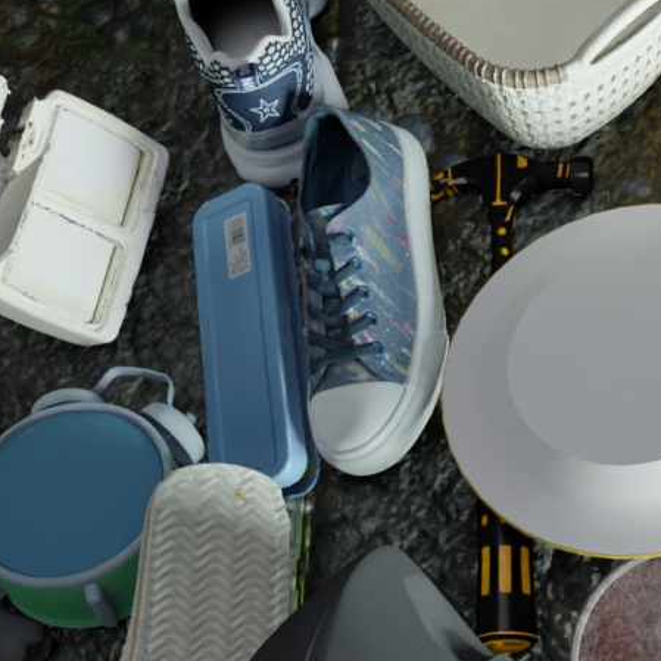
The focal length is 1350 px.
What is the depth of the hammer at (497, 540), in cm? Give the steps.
Edge pixels: (513, 152), (491, 651)
True size parallel to the image plane ≈ 30.1 cm
Size in pixels = √((513 - 491)² + (651 - 152)²) = 499 px
Distance = focal length × true size / size in pixels = 1350 × 30.1 / 499 = 81.4 cm
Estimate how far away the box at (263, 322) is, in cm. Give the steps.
Edge pixels: (251, 184), (287, 498)
True size parallel to the image plane ≈ 19.9 cm
Size in pixels = √((287 - 251)² + (498 - 184)²) = 316 px
Distance = focal length × true size / size in pixels = 1350 × 19.9 / 316 = 85.0 cm
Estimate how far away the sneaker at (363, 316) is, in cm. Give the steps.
Edge pixels: (354, 111), (377, 475)
True size parallel to the image plane ≈ 22.0 cm
Size in pixels = √((377 - 354)² + (475 - 111)²) = 365 px
Distance = focal length × true size / size in pixels = 1350 × 22.0 / 365 = 81.4 cm
